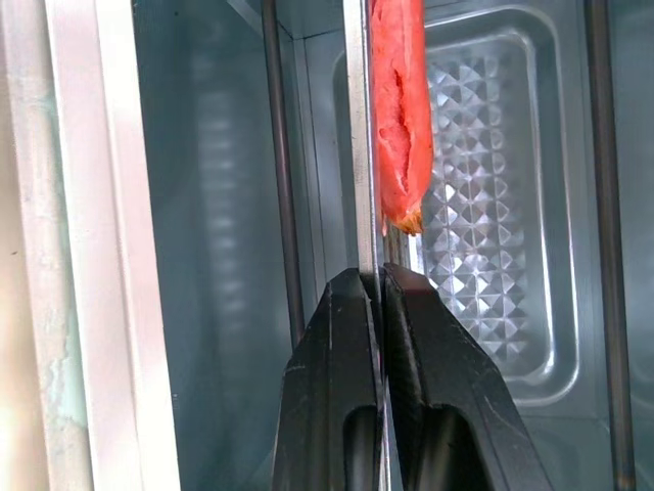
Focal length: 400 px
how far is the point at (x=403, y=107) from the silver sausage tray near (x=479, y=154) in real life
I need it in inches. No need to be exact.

Somewhere around 8 inches.

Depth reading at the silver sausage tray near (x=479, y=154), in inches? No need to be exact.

I'd say 11 inches.

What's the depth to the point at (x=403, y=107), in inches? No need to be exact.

Estimated at 4 inches.

